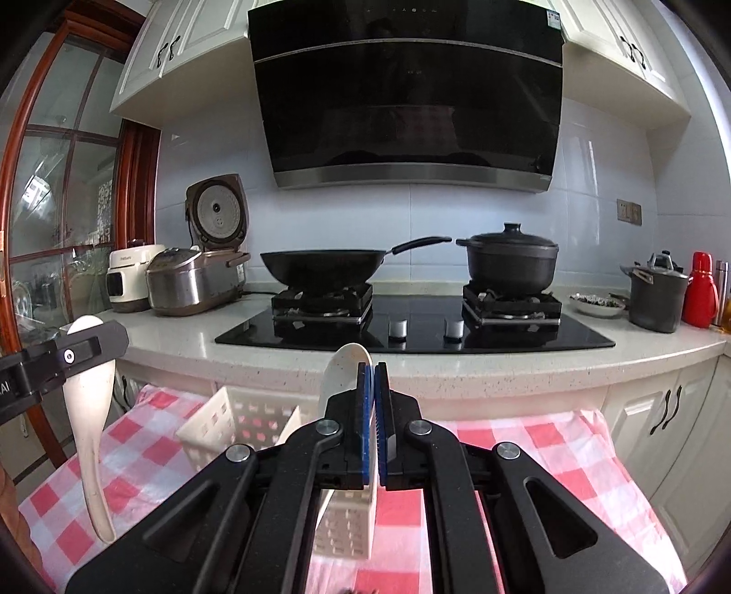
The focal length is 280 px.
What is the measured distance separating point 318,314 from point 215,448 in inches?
18.87

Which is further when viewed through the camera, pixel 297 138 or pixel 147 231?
pixel 147 231

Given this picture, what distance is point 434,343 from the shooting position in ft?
1.562

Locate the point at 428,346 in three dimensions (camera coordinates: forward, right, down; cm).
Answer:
(46.6, 10.4, 7.4)

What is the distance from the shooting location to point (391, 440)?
7.6 cm

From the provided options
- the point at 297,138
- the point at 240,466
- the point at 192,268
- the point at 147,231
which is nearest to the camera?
the point at 240,466

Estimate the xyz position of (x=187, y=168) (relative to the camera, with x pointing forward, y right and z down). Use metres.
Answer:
(0.963, -0.796, -0.593)

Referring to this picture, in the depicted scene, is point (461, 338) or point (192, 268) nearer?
point (461, 338)

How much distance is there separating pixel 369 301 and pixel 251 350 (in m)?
0.336

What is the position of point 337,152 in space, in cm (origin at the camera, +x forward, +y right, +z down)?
(75.8, -8.7, -44.9)

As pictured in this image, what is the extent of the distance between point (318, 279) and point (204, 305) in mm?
379

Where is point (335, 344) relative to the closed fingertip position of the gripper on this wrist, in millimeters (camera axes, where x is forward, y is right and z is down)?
(360, -57, 37)

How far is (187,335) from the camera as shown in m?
0.534

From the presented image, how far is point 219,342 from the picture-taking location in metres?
0.490

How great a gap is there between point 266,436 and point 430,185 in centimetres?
88.1

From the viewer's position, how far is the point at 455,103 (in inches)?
24.24

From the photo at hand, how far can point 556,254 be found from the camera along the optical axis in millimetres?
532

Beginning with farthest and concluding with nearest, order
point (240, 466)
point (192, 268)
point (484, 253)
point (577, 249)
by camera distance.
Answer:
1. point (577, 249)
2. point (192, 268)
3. point (484, 253)
4. point (240, 466)

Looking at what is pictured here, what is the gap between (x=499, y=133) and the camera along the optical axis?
651 mm

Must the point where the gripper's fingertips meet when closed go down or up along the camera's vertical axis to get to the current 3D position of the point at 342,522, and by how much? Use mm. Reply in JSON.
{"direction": "down", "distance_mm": 128}

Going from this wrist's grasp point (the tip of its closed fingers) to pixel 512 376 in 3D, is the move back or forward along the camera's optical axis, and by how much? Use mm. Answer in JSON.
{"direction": "forward", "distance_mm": 228}

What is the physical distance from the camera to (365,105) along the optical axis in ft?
2.137

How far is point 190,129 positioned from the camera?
915mm

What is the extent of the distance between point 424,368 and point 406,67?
0.746 meters

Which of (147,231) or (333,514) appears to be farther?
(147,231)

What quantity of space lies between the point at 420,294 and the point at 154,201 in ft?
4.240

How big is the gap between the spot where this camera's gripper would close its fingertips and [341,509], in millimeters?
113
